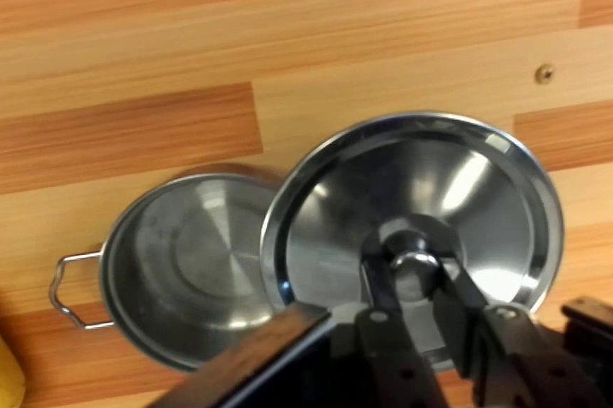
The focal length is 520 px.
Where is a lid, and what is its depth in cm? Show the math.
Position in the image: (419, 166)
Edges: (268, 210), (560, 211)
Apparent size = sqrt((560 - 268)**2 + (211 - 210)**2) = 292 px
Real size ~ 9.9 cm
Distance from the camera = focal length * real size / apparent size = 520 * 9.9 / 292 = 17.6 cm
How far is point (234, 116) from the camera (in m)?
0.212
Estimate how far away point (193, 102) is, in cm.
20.8
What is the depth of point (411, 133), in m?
0.164
